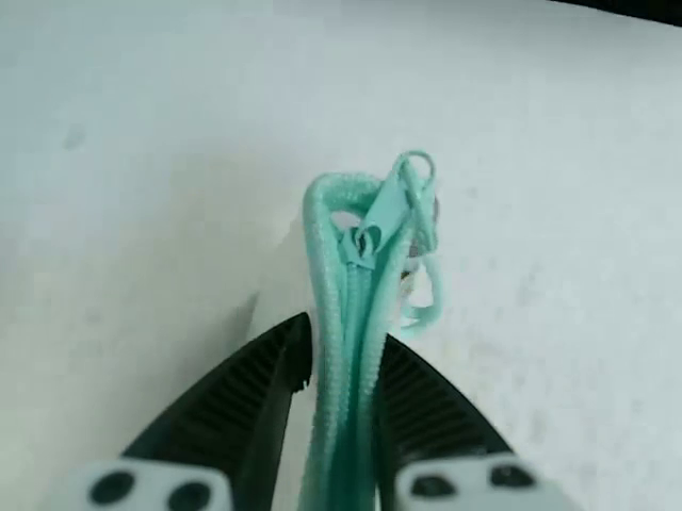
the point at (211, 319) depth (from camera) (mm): 315
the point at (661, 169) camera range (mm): 316
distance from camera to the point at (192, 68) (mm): 372
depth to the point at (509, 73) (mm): 346
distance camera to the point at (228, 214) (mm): 335
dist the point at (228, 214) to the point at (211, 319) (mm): 74
